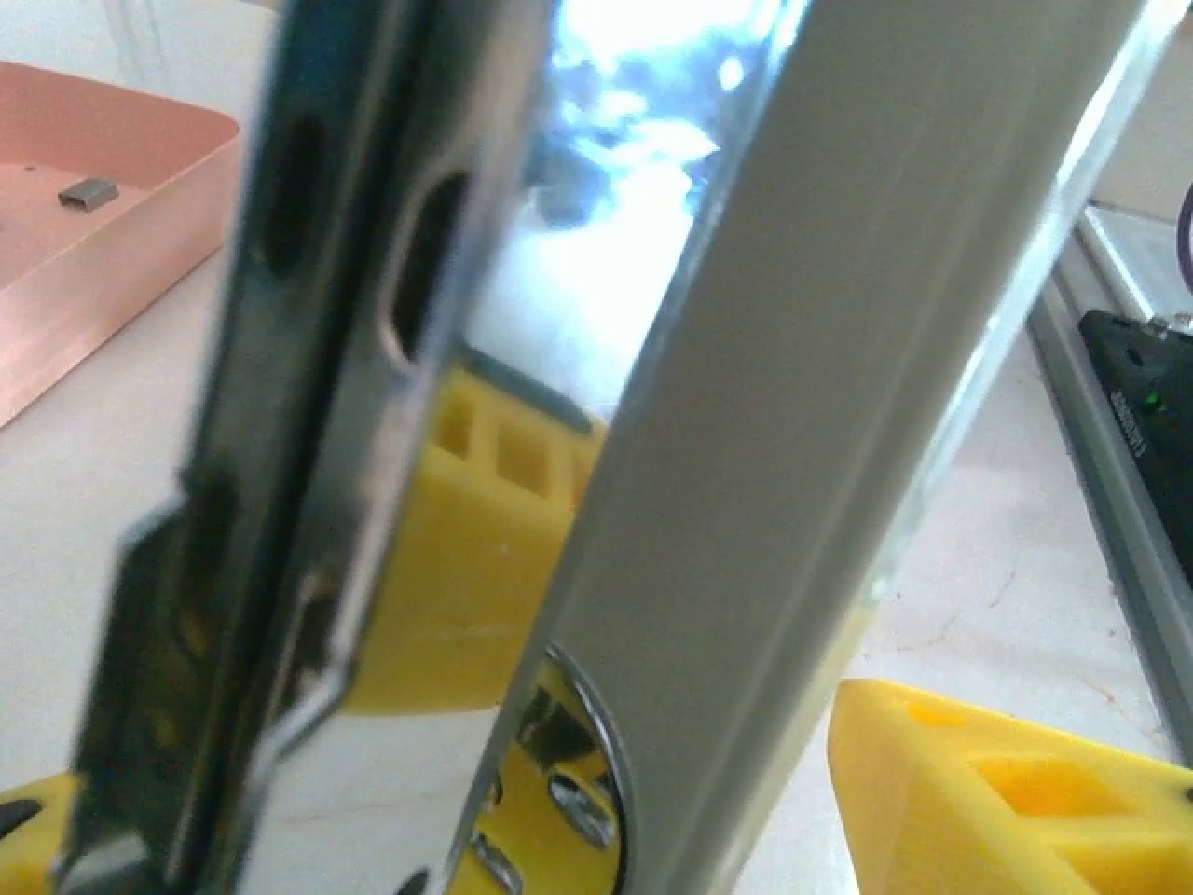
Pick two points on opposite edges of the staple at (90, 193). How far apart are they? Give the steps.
True span ≈ 2.3 cm
Opposite edges: (64, 207), (114, 182)
Span in pixels = √((114 - 64)² + (207 - 182)²) = 56 px
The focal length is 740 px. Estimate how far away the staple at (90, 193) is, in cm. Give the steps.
Depth = focal length · true span / span in pixels = 740 · 2.3 / 56 = 30.4 cm
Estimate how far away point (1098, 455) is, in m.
0.307
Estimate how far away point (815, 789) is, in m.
0.183
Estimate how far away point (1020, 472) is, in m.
0.290
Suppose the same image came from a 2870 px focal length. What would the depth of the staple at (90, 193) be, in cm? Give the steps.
Depth = focal length · true span / span in pixels = 2870 · 2.3 / 56 = 117.9 cm
